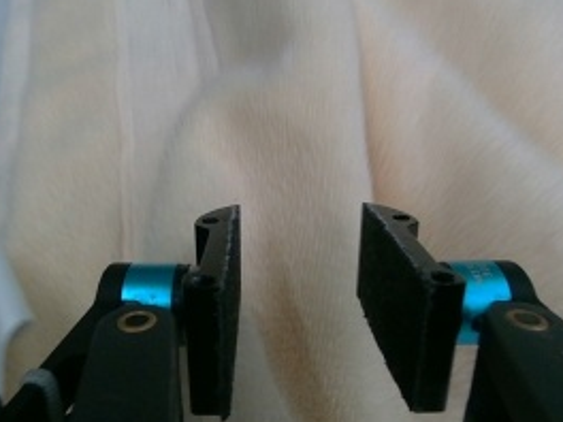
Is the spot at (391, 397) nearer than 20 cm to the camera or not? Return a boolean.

true

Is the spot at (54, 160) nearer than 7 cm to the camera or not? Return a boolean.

false

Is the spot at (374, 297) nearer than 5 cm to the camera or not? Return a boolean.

false

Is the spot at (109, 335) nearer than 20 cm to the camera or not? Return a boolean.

true

